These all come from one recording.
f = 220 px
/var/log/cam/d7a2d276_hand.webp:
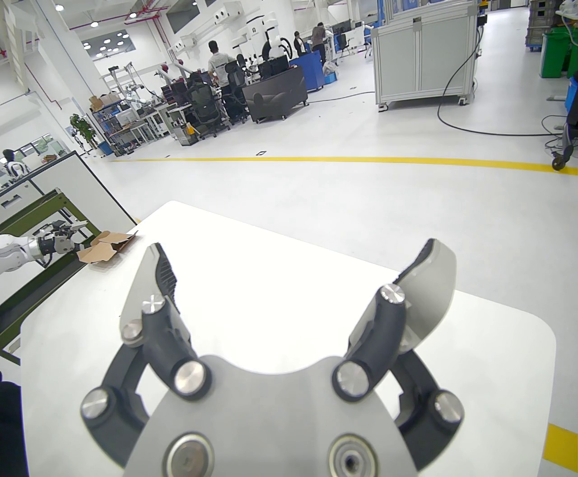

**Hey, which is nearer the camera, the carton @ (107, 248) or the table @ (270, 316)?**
The table

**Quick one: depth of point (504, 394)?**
192 millimetres

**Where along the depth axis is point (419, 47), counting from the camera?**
2064 millimetres

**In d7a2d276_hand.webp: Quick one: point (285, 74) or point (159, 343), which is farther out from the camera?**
Point (285, 74)

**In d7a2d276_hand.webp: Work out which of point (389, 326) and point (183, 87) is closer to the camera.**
Point (389, 326)

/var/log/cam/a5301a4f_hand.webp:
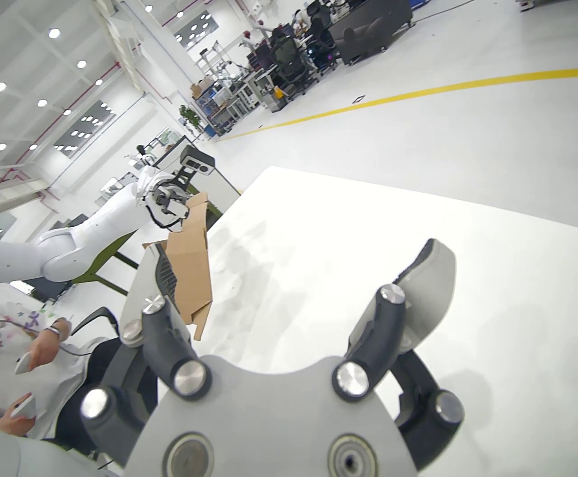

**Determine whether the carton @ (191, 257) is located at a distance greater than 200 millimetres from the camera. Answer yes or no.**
Yes

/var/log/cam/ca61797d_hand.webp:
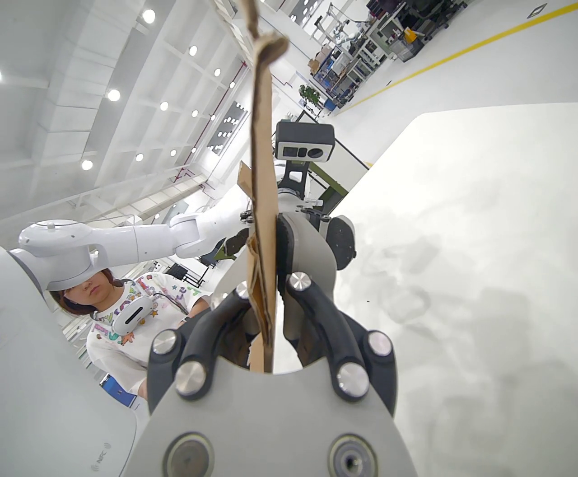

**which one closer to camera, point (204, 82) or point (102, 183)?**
Point (102, 183)

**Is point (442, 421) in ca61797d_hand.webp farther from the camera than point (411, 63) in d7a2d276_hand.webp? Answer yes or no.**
No

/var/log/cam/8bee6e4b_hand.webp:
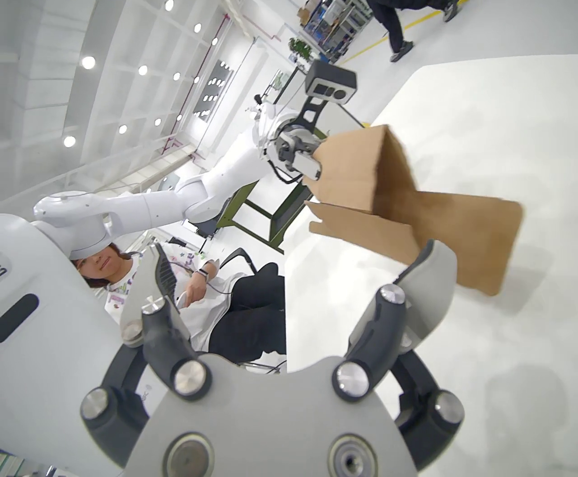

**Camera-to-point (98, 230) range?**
440 millimetres

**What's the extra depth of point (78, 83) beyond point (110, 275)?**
2668 millimetres

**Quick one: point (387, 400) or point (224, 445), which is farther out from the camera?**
Point (387, 400)

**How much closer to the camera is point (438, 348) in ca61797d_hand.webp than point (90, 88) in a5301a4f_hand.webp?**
4015 millimetres

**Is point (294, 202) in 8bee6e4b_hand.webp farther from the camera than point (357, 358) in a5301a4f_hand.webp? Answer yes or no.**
Yes

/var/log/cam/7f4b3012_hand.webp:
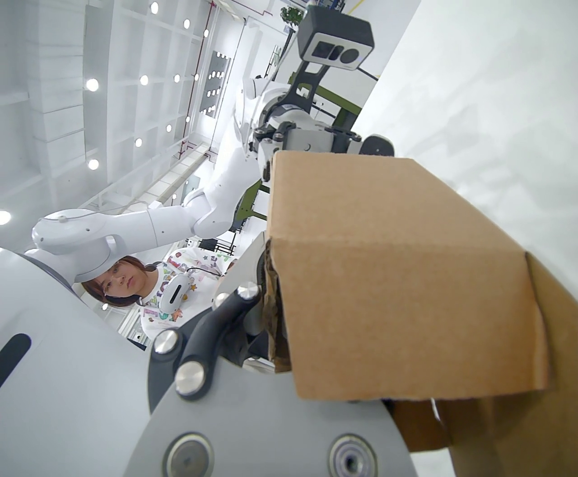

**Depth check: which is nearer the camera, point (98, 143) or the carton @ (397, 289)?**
The carton @ (397, 289)

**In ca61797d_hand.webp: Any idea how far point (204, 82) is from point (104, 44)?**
2253 millimetres

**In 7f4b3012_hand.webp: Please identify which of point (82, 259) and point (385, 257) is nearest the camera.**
Point (385, 257)

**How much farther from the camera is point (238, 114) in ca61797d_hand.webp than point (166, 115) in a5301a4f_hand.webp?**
845 millimetres

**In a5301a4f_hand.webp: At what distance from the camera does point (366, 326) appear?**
70 millimetres

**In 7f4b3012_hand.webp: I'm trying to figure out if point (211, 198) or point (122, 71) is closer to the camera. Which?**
Point (211, 198)

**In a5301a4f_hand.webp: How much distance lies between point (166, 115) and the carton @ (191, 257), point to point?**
5569 millimetres

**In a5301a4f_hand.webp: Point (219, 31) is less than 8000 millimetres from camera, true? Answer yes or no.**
Yes

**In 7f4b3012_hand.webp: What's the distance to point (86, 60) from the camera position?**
3334 millimetres

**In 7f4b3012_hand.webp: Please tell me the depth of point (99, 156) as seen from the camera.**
4091 millimetres

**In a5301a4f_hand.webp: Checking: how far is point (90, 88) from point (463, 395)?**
6723 millimetres

